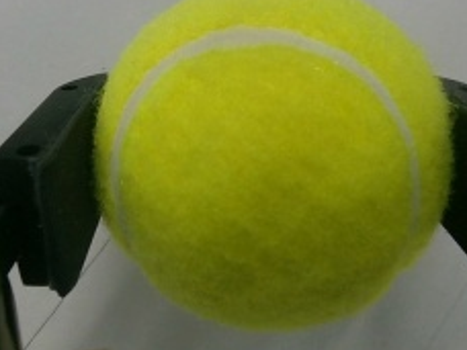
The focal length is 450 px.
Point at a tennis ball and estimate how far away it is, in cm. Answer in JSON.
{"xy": [273, 127], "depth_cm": 7.1}
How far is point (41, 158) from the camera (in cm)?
7.5
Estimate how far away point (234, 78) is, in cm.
7.3
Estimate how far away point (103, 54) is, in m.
0.14
